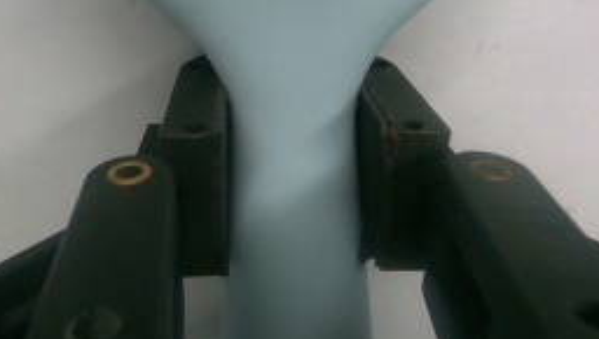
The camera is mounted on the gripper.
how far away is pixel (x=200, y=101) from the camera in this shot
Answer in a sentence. Pixel (x=200, y=101) has a depth from the camera of 85 mm.
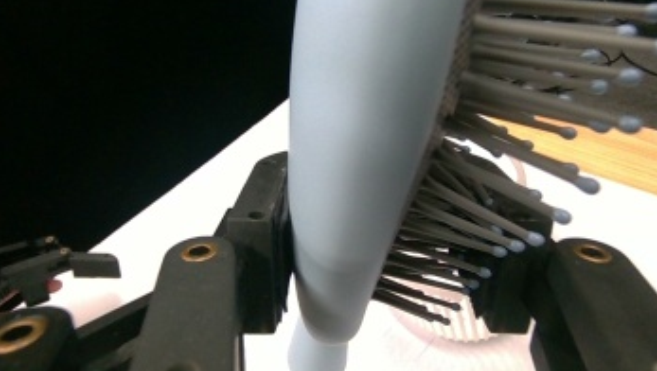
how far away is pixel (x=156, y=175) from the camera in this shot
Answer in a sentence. Pixel (x=156, y=175) has a depth from the camera of 1171 mm.
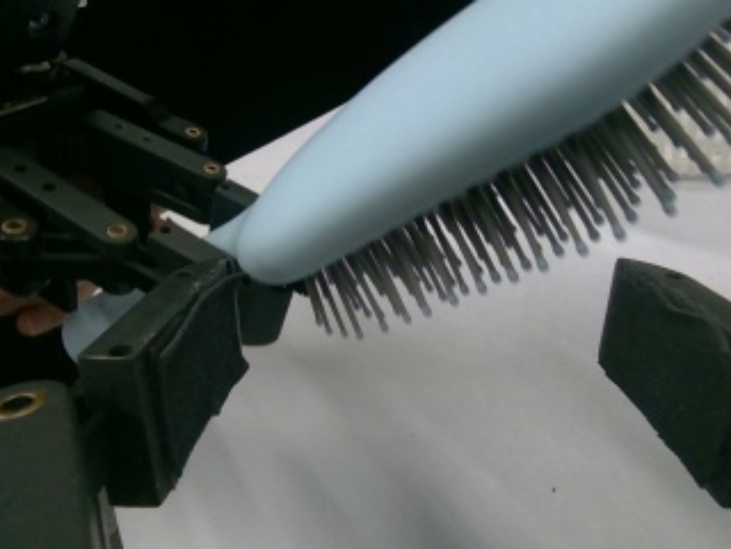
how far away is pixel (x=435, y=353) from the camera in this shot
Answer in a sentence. Pixel (x=435, y=353) has a depth from the camera of 208 mm.
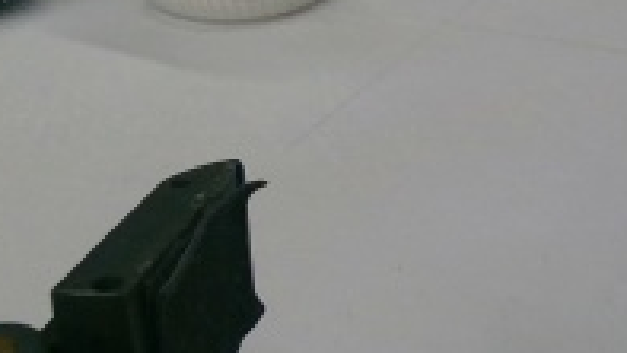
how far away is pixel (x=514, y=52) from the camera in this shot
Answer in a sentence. Pixel (x=514, y=52) has a depth from the camera of 323 mm.
